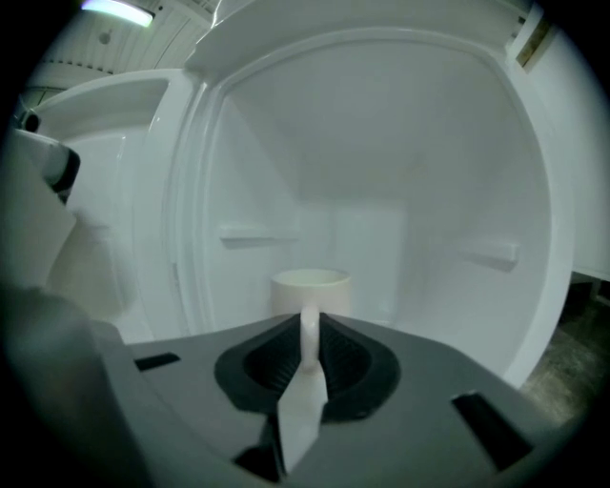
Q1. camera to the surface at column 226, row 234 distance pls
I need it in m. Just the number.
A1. 0.124

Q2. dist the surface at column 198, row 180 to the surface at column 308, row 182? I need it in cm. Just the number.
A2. 17.2

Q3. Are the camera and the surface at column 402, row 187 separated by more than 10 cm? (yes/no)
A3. yes

